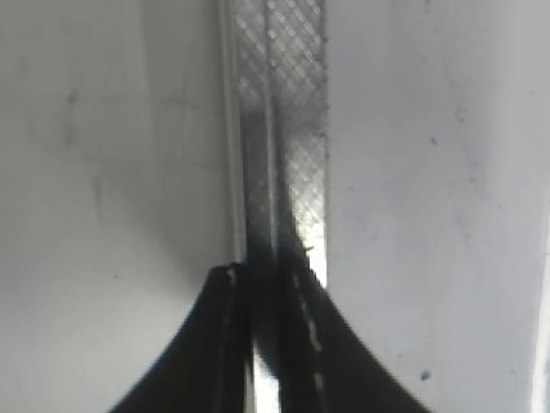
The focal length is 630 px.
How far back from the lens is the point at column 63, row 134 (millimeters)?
109 mm
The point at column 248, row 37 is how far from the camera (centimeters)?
10.1 cm
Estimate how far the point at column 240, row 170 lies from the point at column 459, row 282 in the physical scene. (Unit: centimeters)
5.8 cm
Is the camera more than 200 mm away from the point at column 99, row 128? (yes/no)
no
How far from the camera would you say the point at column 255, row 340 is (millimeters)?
98 mm
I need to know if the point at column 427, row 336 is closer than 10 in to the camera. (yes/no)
yes
